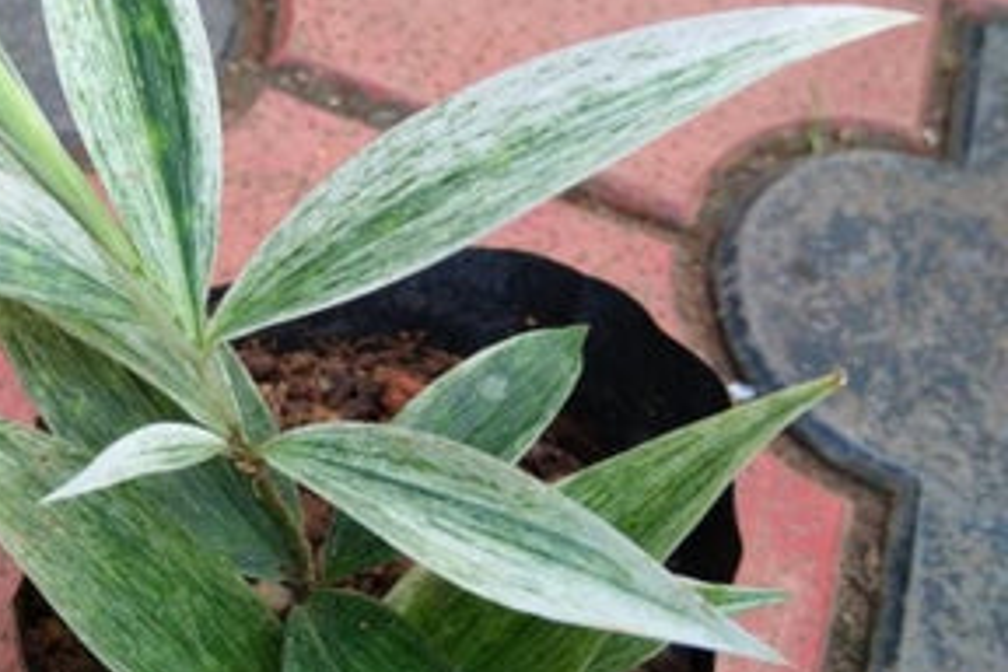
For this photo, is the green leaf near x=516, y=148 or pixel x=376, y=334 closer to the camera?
the green leaf near x=516, y=148
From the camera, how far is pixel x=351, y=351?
69.5 centimeters
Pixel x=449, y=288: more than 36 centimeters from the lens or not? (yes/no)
yes
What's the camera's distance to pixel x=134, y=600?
57.2 centimeters
